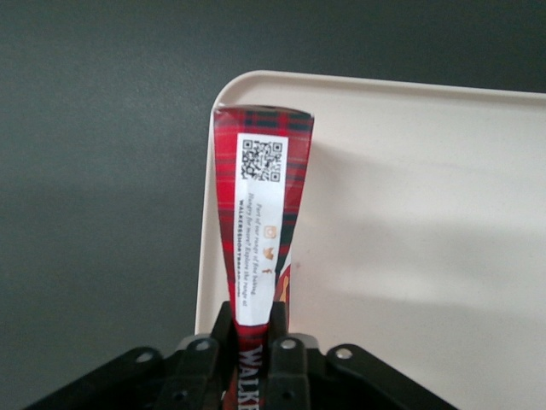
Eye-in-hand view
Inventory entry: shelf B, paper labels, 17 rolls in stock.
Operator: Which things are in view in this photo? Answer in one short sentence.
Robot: A black gripper, a red Walkers package and a pale tray on a dark surface are in view.
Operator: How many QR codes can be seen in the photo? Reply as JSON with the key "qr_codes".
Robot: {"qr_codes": 1}
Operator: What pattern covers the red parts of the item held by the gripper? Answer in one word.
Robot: Tartan
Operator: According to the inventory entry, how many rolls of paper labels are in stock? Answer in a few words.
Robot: 17 rolls
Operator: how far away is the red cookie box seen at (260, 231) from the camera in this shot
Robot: 11.8 centimeters
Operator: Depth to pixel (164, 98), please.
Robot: 23.4 centimeters
